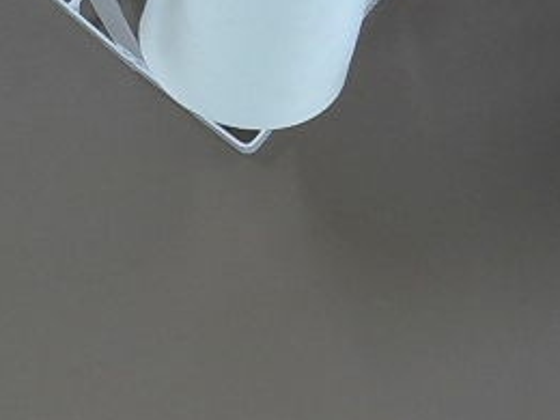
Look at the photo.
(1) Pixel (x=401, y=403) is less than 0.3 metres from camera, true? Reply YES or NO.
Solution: NO
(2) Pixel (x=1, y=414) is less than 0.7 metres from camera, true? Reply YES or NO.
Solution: YES
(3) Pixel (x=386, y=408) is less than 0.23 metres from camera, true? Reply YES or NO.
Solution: NO
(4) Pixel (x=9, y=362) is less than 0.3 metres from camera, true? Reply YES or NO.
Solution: NO
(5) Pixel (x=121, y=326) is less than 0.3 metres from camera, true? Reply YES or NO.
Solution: NO
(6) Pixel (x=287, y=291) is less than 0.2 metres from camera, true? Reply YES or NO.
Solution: NO
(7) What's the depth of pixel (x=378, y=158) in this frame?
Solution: 0.471 metres
